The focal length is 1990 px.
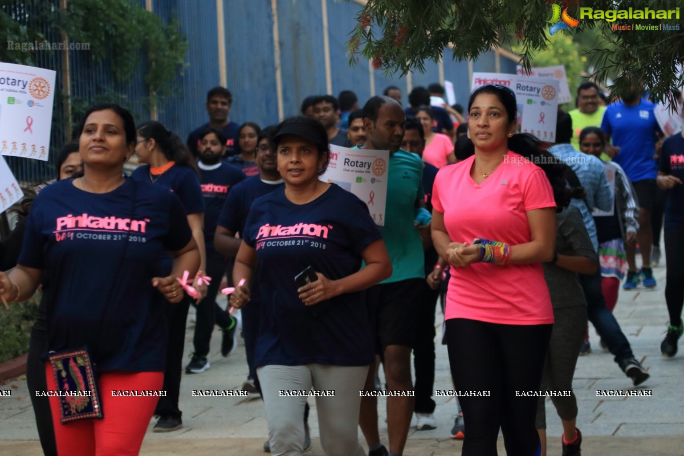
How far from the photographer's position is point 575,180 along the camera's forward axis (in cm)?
1224

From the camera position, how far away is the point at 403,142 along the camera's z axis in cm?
1394

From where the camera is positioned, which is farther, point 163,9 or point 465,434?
point 163,9

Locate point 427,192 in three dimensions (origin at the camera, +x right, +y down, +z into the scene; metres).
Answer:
(0.58, -0.24, 13.55)

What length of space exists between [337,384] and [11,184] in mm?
2427

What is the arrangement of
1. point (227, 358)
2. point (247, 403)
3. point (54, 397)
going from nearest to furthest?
point (54, 397), point (247, 403), point (227, 358)

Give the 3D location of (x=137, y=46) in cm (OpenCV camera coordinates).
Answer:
(-265, -235, 2575)

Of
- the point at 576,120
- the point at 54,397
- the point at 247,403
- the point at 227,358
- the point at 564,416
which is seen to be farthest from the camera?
the point at 576,120

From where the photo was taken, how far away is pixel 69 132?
23375 mm

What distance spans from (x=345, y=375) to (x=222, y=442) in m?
4.35

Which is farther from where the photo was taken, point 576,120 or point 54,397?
point 576,120

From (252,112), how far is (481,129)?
2458 centimetres

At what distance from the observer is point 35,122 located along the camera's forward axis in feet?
40.5

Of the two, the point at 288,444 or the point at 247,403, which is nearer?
the point at 288,444

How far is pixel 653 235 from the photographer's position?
1017 inches

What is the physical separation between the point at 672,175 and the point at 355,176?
20.9 feet

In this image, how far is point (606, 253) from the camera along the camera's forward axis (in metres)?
16.6

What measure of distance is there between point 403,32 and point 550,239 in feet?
4.30

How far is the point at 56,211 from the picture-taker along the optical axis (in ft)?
27.8

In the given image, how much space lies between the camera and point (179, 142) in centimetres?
1459

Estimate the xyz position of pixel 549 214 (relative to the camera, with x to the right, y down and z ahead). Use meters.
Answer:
(0.97, -0.06, 9.33)

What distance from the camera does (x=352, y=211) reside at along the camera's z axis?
9.52 m

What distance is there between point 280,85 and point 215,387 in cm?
1973
